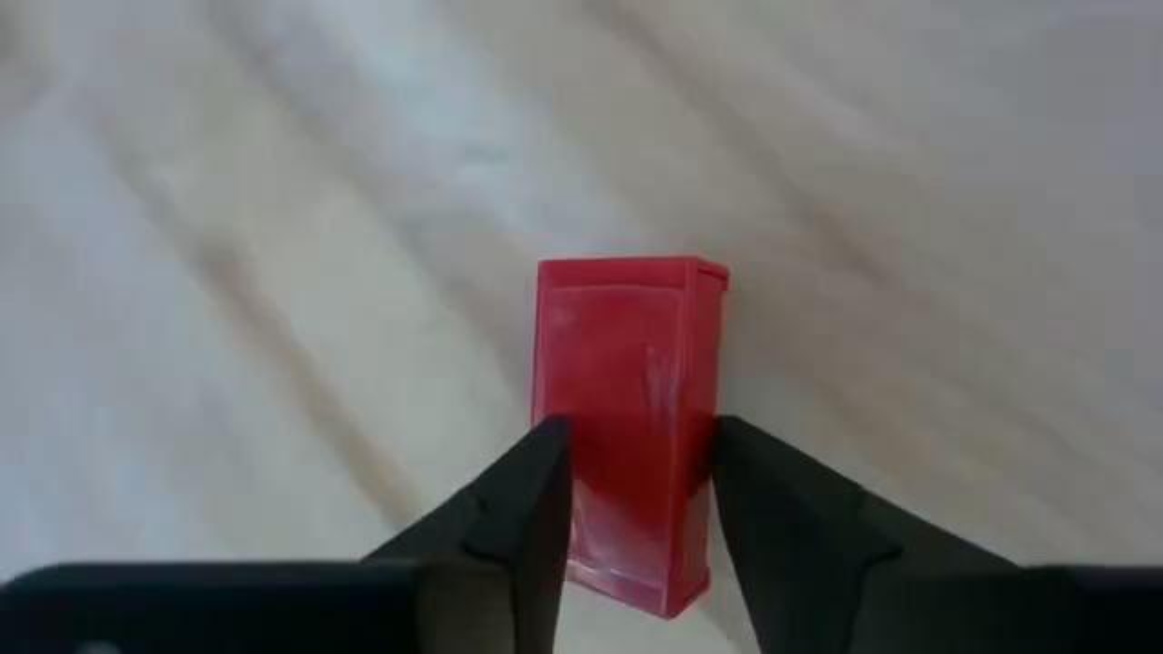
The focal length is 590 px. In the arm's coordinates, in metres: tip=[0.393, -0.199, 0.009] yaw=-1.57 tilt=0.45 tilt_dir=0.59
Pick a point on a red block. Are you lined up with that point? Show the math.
Red block: at (627, 309)
Where the gripper would land: (640, 436)
Error right in the picture ≈ -0.001 m
Error up in the picture ≈ 0.023 m
Picture right, in the arm's axes = (cos(yaw), sin(yaw)) = (cos(-1.57), sin(-1.57)) = (0.001, -1.000)
Picture up, in the arm's axes = (-sin(yaw), cos(yaw)) = (1.000, 0.001)
Move = error right × picture right + error up × picture up = -0.001 × (0.001, -1.000) + 0.023 × (1.000, 0.001) = (0.023, 0.001) m
New position = tip + move = (0.393, -0.199) + (0.023, 0.001) = (0.416, -0.198) m
Distance to move = √(0.023² + 0.001²) = 0.023 m
Lined up (within 0.02 m)? 0.023 ≥ 0.02, so no
